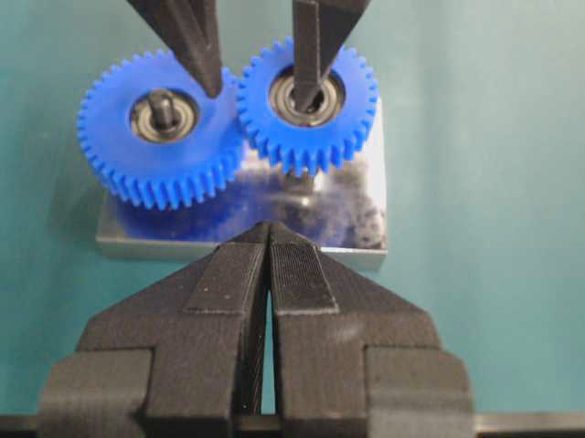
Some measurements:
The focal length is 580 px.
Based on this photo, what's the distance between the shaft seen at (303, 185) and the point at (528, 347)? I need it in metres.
0.131 metres

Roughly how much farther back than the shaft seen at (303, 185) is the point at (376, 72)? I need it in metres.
0.061 metres

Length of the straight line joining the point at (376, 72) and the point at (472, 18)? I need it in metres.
0.080 metres

